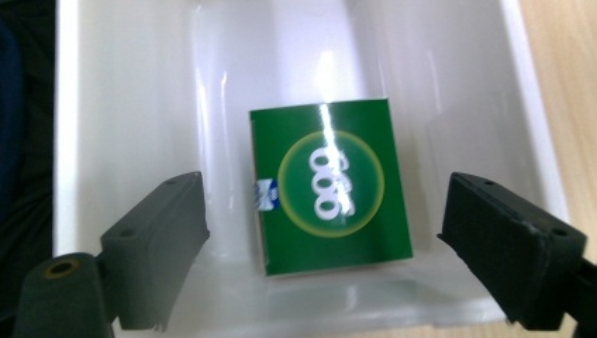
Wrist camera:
Tell me the width of the green box in the real world.

7.2 cm

What is the depth value of the green box?

15.1 cm

